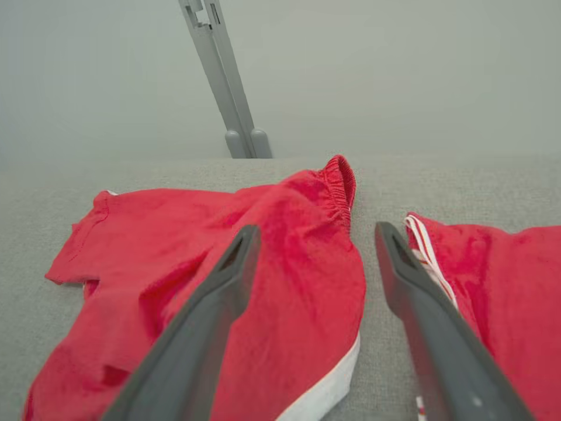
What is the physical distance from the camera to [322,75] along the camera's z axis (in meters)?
0.598

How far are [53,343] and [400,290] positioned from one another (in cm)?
29.2

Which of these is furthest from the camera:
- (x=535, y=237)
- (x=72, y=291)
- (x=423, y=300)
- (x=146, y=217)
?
(x=146, y=217)

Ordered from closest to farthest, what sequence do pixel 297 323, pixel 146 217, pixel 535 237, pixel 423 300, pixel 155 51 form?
pixel 423 300, pixel 297 323, pixel 535 237, pixel 146 217, pixel 155 51

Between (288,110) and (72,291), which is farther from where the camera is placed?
(288,110)

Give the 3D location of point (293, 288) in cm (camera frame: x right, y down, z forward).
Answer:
(0.9, 5.1, 18.8)

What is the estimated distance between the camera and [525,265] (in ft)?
0.602

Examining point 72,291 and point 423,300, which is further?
point 72,291

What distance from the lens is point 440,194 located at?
11.49 inches

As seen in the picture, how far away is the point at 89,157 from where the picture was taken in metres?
0.891

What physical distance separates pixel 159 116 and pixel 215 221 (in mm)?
581

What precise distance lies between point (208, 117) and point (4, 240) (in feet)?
1.565

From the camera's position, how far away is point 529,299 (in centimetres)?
16.6

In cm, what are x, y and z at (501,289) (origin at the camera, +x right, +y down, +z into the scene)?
(14.3, 5.2, 17.4)

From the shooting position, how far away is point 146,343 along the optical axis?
17.3 cm

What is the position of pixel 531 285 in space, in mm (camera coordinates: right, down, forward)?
(164, 49, 172)

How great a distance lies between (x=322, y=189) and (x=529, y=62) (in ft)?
1.862

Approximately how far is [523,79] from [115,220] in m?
0.742

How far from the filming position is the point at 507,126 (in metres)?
0.592

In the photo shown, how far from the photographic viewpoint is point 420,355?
69mm

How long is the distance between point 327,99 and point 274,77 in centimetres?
12.3

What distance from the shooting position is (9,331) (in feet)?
0.877

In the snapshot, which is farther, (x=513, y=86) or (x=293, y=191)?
(x=513, y=86)
